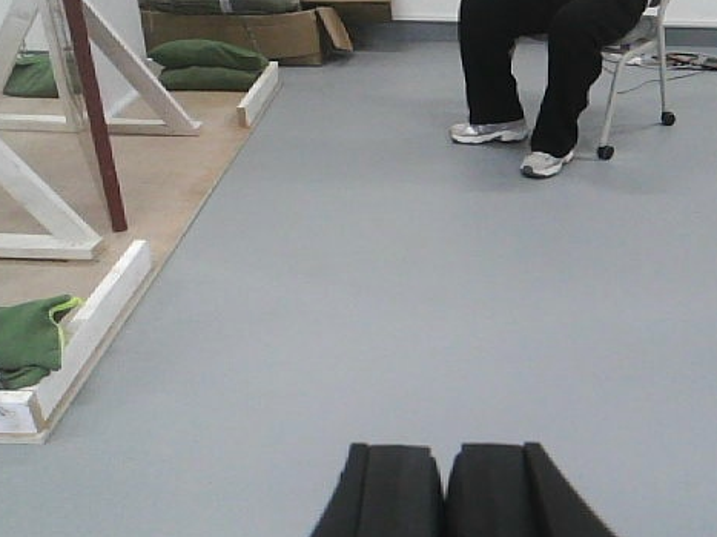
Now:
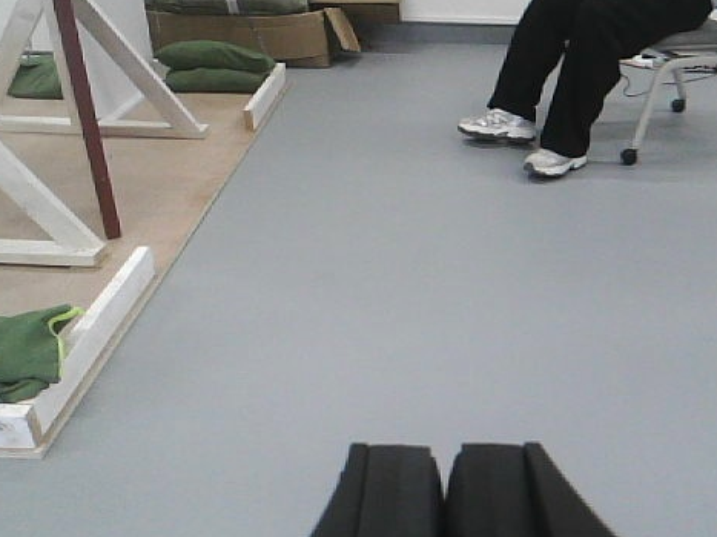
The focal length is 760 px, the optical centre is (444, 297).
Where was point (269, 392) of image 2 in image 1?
[265, 379]
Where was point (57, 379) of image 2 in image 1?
[58, 367]
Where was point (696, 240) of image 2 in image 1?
[682, 232]
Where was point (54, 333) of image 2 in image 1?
[54, 322]
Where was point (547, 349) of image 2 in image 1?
[536, 336]
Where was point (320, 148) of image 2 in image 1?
[313, 144]
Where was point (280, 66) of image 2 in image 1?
[272, 65]
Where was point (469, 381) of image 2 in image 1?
[460, 367]
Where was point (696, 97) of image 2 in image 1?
[683, 94]
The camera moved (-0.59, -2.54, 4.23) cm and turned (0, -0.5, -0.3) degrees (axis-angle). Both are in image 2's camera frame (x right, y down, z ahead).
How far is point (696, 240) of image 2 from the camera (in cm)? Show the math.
Same point in image 1: (682, 232)
Lens distortion: small
Without the rotation = (682, 232) rotated by (0, 0.5, 0.3) degrees = (690, 233)
Parallax in y = 233 - 240 = -7 px, too small to triangulate
Depth ≈ 220.8 cm
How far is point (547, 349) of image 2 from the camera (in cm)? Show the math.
Same point in image 1: (536, 336)
Lens distortion: small
Without the rotation = (536, 336) rotated by (0, 0.5, 0.3) degrees = (543, 337)
Parallax in y = 337 - 349 = -12 px
Pixels from centre = 337 - 297 = 40 px
Depth = (focal length × move down - pixels from centre × move ahead) / parallax = (760 × (-2.54) - 40 × 4.23) / (-12) = (-1930.4 - 169.2) / (-12) = -2099.6 / (-12) = 175.0 cm
